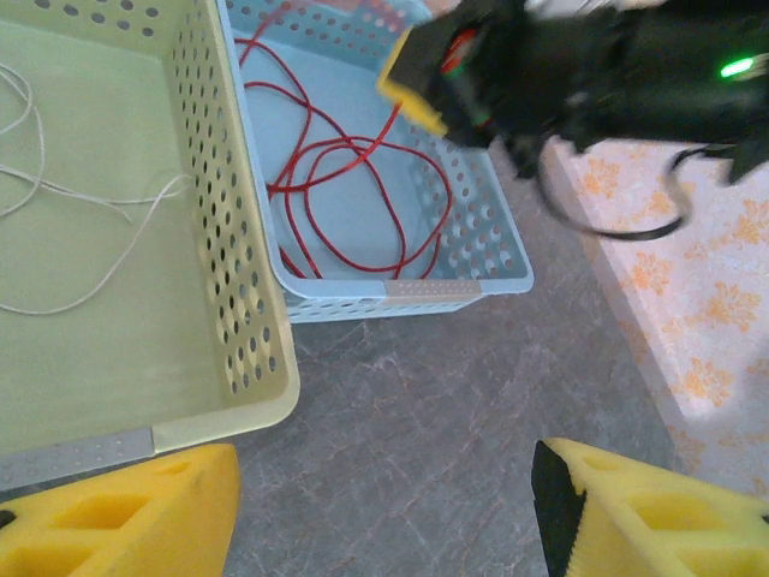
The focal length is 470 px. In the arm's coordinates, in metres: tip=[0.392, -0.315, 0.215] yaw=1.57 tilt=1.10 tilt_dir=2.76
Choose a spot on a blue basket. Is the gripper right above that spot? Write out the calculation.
Blue basket: pixel (334, 48)
Going straight down, the gripper lands at: (160, 521)
Gap right in the image ≈ 0.063 m
Gap up in the image ≈ 0.404 m
Image right, in the arm's axes = (cos(yaw), sin(yaw)) = (cos(1.57), sin(1.57)) = (0.001, 1.000)
Image up, in the arm's axes = (-sin(yaw), cos(yaw)) = (-1.000, 0.001)
Move = gap right * image right + gap up * image up = 0.063 * (0.001, 1.000) + 0.404 * (-1.000, 0.001) = (-0.404, 0.063) m
Target = tip + move = (0.392, -0.315) + (-0.404, 0.063) = (-0.012, -0.252) m
Distance to move = sqrt((-0.404)^2 + 0.063^2) = 0.409 m
Lined up (within 0.02 m)? 0.409 >= 0.02, so no
